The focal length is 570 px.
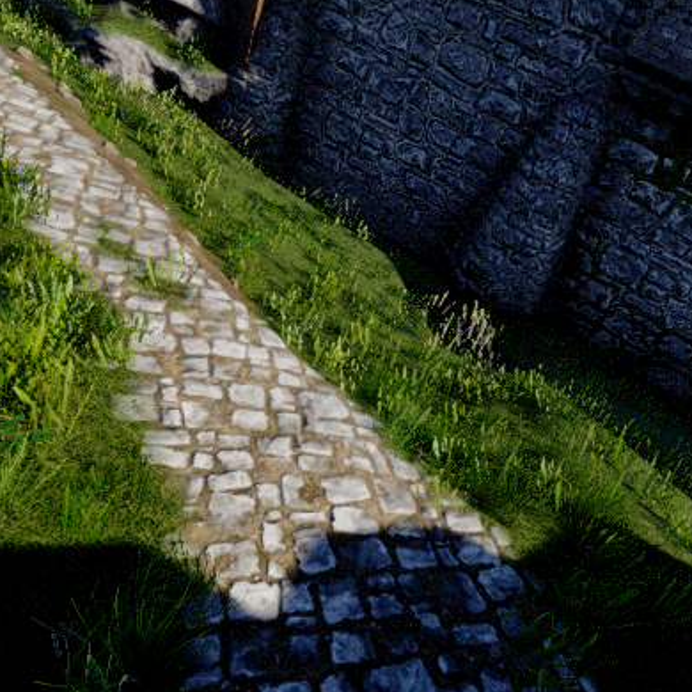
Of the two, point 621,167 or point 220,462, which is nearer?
point 220,462

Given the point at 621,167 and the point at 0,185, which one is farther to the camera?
the point at 621,167

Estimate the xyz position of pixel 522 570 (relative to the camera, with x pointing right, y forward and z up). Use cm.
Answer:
(154, 482, -194)

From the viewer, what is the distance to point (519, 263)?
1310 cm

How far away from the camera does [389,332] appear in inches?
367

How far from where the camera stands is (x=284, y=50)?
1520cm

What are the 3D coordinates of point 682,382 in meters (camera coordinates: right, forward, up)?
(8.51, 13.43, -0.93)

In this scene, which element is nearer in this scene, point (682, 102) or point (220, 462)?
point (220, 462)

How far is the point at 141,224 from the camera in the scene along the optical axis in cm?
755

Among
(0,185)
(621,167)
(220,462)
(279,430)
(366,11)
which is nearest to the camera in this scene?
(220,462)

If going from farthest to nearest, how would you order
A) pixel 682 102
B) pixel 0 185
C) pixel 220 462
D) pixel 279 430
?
pixel 682 102
pixel 0 185
pixel 279 430
pixel 220 462

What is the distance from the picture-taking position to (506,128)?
13510mm

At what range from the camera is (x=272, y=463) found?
499 centimetres

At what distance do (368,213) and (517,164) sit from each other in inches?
185

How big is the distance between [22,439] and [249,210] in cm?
840

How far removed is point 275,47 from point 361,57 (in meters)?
2.27

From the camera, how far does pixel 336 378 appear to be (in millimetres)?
6669

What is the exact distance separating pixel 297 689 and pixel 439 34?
1419cm

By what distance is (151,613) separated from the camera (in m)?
3.48

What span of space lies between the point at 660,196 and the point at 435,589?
11.5m

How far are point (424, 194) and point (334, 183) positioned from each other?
2.89m

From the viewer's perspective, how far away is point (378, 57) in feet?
47.8

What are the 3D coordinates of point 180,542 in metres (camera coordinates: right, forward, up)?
(-1.05, 3.88, -1.26)
